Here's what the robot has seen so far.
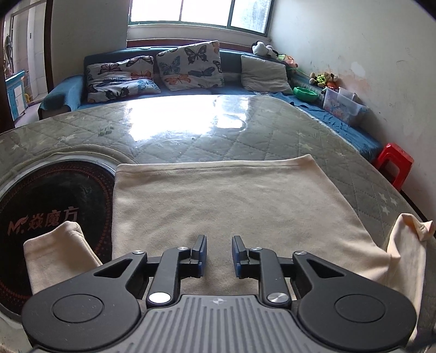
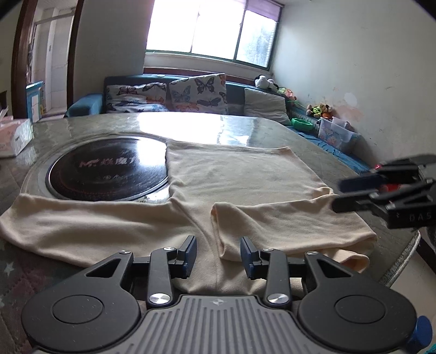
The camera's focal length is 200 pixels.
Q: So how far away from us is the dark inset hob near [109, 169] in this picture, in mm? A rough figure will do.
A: 294mm
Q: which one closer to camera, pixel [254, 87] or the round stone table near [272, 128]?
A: the round stone table near [272, 128]
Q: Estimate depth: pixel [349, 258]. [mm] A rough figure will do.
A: 175mm
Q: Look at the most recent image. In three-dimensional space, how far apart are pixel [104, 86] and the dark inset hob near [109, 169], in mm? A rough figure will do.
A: 1868mm
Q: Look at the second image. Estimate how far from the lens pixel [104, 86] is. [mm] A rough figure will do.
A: 1555mm
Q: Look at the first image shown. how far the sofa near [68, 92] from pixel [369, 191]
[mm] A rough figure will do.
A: 1486mm
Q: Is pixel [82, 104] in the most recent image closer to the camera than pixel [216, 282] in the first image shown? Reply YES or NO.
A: NO
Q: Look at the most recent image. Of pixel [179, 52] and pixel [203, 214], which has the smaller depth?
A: pixel [203, 214]
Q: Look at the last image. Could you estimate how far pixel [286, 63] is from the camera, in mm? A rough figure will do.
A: 2562mm
